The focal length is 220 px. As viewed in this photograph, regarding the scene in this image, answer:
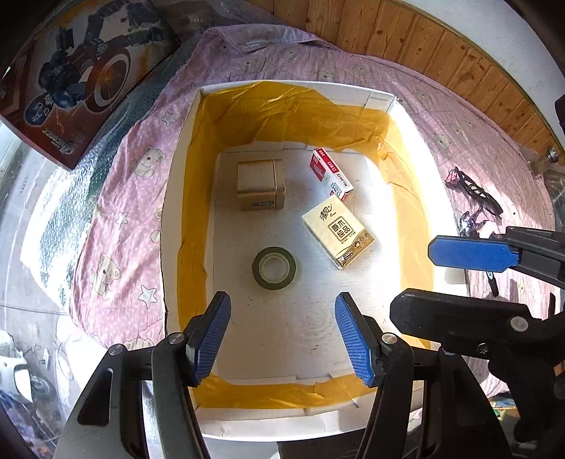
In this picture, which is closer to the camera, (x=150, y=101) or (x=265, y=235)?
(x=265, y=235)

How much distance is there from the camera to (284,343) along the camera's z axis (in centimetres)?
22.7

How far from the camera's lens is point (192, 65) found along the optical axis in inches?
13.77

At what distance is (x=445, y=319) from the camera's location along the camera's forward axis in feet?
0.23

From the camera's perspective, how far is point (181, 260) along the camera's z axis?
16.7 centimetres

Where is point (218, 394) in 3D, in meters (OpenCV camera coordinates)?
(-0.060, 0.145, 0.159)

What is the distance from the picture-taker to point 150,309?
228mm

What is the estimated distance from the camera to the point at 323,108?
0.730 ft

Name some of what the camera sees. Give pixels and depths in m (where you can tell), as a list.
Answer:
- toy box [71,85]
- green tape roll [274,267]: 0.246 m
- beige tissue pack [337,231]: 0.239 m
- gold tin [260,185]: 0.230 m
- white box [177,198]: 0.161 m

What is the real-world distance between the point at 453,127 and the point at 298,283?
543 mm

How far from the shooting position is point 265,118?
235 millimetres

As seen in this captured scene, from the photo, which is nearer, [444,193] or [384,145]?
[444,193]

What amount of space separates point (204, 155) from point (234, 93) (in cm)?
7.9

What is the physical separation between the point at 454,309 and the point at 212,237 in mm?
247

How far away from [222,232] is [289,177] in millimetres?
116

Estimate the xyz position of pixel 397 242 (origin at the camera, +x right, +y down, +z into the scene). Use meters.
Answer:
(0.144, 0.003, 0.243)

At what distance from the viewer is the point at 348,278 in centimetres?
25.1

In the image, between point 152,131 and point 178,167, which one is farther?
point 152,131
